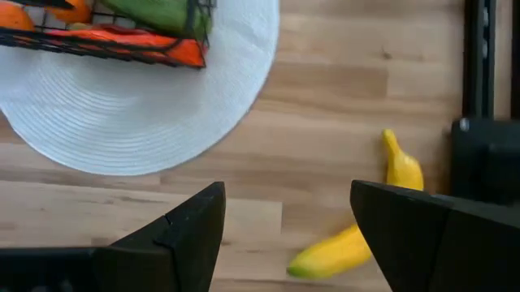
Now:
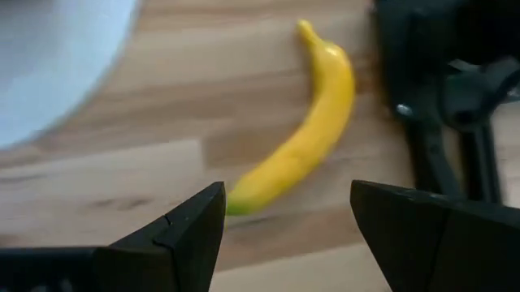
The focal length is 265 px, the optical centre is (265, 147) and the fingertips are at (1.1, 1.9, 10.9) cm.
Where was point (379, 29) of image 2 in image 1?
[452, 151]
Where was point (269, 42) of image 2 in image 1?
[356, 140]
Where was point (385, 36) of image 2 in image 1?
[456, 157]
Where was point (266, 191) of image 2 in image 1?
[330, 265]
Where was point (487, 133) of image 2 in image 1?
out of view
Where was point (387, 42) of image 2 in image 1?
[456, 162]
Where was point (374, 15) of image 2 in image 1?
[450, 137]
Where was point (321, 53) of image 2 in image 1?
[398, 159]
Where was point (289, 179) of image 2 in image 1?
[351, 261]
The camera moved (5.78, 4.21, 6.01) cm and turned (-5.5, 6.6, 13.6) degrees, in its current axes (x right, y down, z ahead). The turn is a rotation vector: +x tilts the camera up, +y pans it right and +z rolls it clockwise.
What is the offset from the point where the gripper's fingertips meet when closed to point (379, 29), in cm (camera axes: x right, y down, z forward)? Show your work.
Match in image 1: (452, 151)
Lens distortion: small
Corrected for the turn = (452, 151) rotated by (5.5, -6.6, -13.6) degrees = (405, 88)
Shift in y = 88 - 29 = 59 px
Pixels from centre = 88 - 147 = -59 px
Depth = (focal length × move down - pixels from centre × move ahead) / shift = (265 × 4.21 - (-59) × 6.01) / 59 = (1115.65 - (-354.59)) / 59 = 1470.24 / 59 = 24.9 cm
Right of the camera ≈ 10.8 cm
Down from the camera ≈ -11.2 cm
Offset = (right, down, depth) - fingertips = (10.8, -11.2, 24.9) - (1.1, 1.9, 10.9) = (9.7, -13.1, 14.0) cm
If I closed now, would that point be between the fingertips? no
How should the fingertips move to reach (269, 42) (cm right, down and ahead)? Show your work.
Match in image 1: (356, 140)
Lens distortion: small
Corrected for the turn = (356, 140) rotated by (5.5, -6.6, -13.6) degrees = (317, 98)
Shift in y = 98 - 42 = 56 px
Pixels from centre = 98 - 147 = -49 px
Depth = (focal length × move down - pixels from centre × move ahead) / shift = (265 × 4.21 - (-49) × 6.01) / 56 = (1115.65 - (-294.49)) / 56 = 1410.14 / 56 = 25.2 cm
Right of the camera = (x - centre x) × depth / focal length = (269 - 265) × 25.2 / 265 = 0.4 cm
Down from the camera = (y - centre y) × depth / focal length = (42 - 147) × 25.2 / 265 = -10.0 cm
Offset = (right, down, depth) - fingertips = (0.4, -10.0, 25.2) - (1.1, 1.9, 10.9) = (-0.7, -11.9, 14.3) cm
If I closed now, would that point be between the fingertips? no
